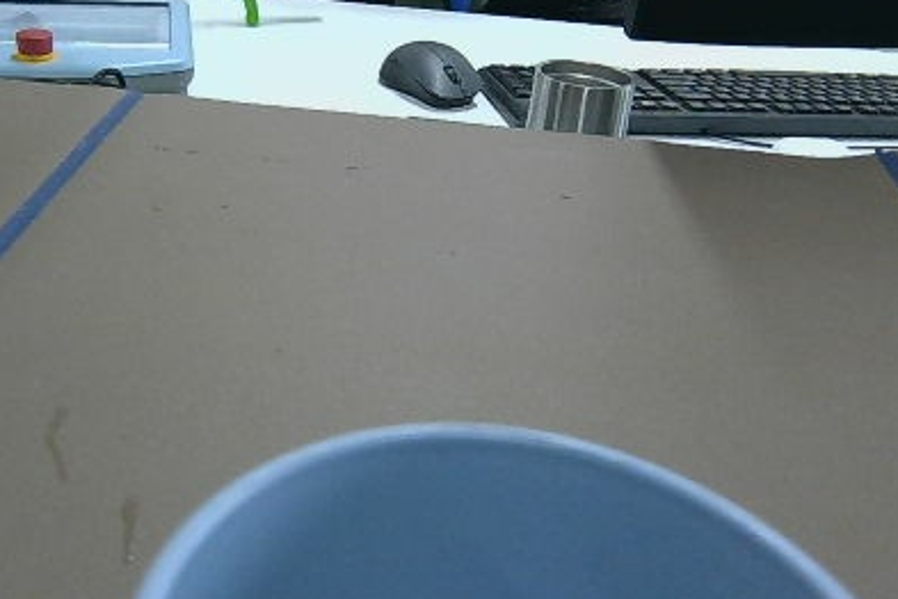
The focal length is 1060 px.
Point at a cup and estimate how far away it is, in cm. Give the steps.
Location: (583, 99)
Edges: (533, 93), (628, 101)
Apparent size = √((628 - 533)² + (101 - 93)²) = 95 px
Real size ≈ 5.3 cm
Depth = focal length · real size / apparent size = 1060 · 5.3 / 95 = 59.1 cm
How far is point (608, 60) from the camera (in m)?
1.075
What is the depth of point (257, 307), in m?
0.375
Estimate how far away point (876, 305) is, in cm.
41.5
